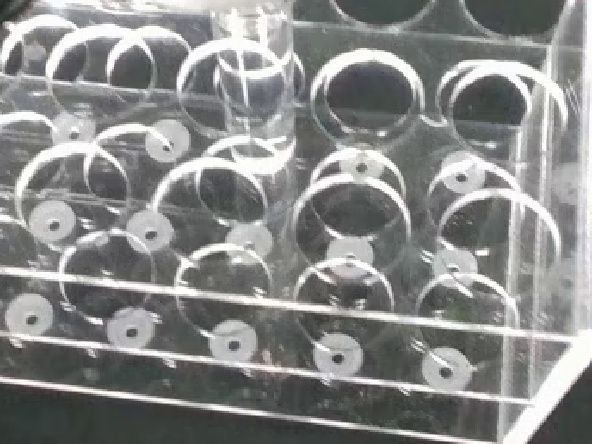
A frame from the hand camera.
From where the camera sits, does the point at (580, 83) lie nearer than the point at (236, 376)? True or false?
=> true
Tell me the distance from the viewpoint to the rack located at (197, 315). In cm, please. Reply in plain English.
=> Depth: 23.9 centimeters.
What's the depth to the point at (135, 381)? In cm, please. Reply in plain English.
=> I'd say 23.6 centimeters.
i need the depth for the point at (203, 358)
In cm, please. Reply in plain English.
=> 23.5 centimeters, roughly.
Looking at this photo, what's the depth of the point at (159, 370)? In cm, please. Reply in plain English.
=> About 23.7 centimeters from the camera.
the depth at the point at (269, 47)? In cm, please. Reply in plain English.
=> Close to 21.3 centimeters.
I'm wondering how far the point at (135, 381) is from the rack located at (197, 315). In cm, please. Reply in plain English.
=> I get 2.1 centimeters.
